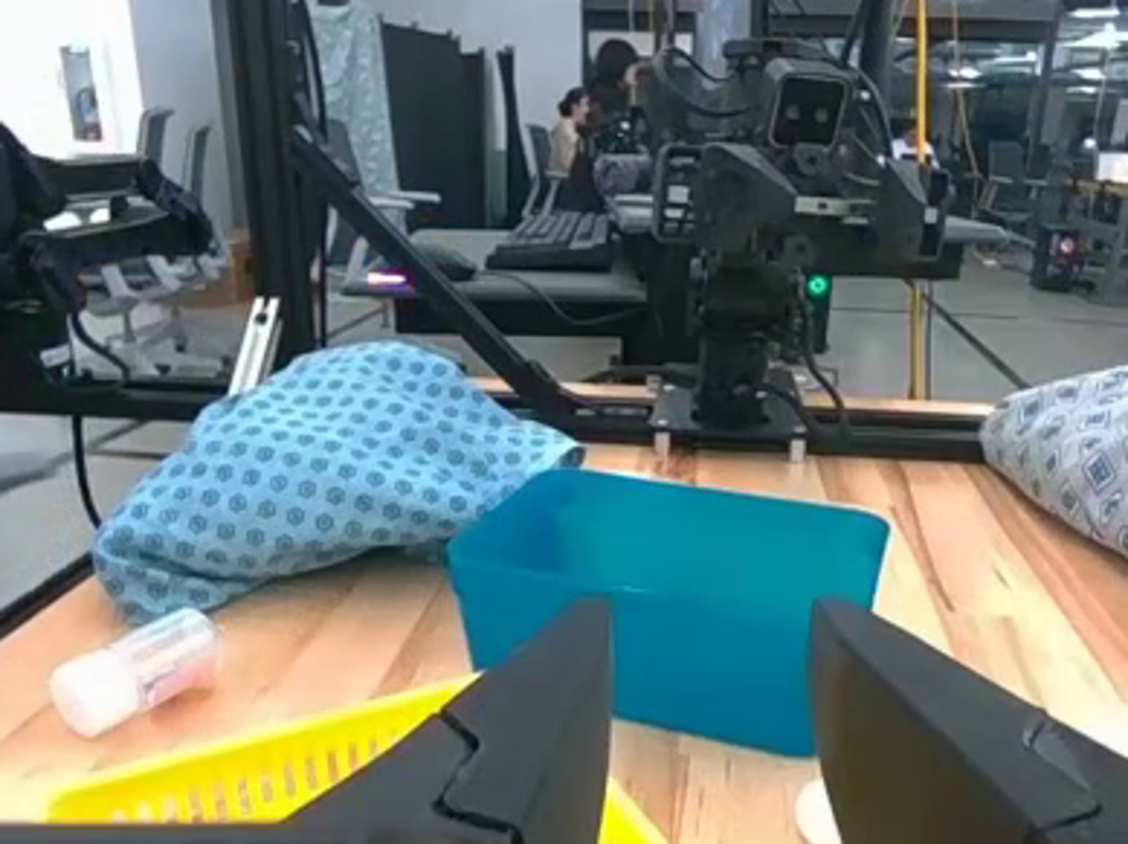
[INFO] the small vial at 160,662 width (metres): 0.031
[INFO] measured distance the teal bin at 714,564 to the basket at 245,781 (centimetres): 26.1
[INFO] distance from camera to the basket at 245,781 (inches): 11.7
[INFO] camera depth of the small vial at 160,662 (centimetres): 40.2
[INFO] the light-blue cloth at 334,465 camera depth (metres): 0.494
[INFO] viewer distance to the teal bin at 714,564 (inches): 19.4
